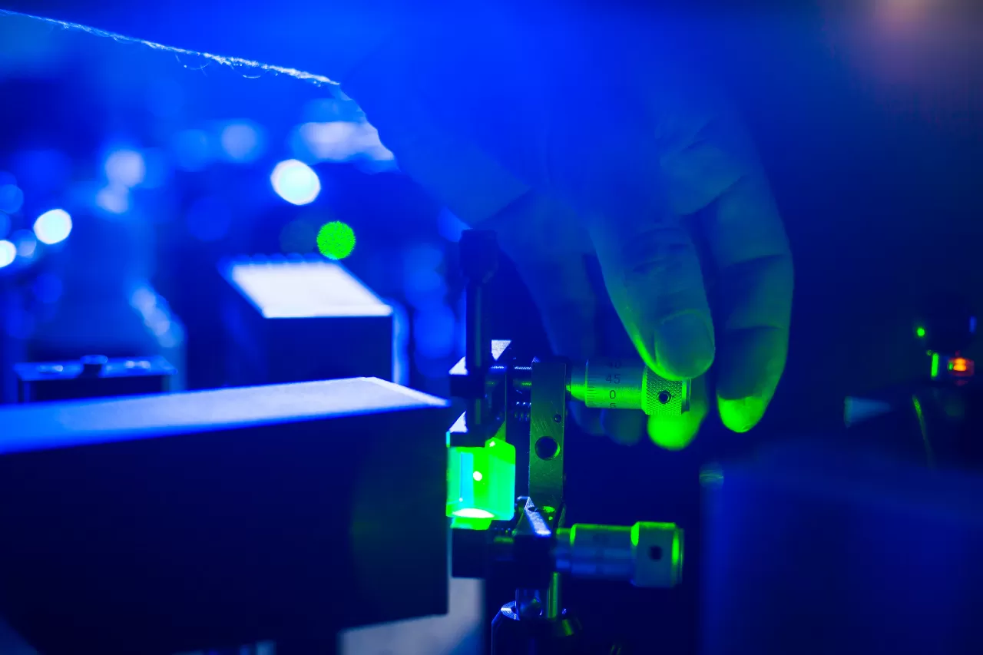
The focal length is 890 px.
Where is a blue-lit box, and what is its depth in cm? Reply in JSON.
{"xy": [302, 322], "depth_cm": 26.0}
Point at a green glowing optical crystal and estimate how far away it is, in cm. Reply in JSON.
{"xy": [481, 482], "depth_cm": 18.8}
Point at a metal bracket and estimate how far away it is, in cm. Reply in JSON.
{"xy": [547, 437], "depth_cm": 19.2}
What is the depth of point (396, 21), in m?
0.26
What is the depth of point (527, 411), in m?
0.20
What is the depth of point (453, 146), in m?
0.27
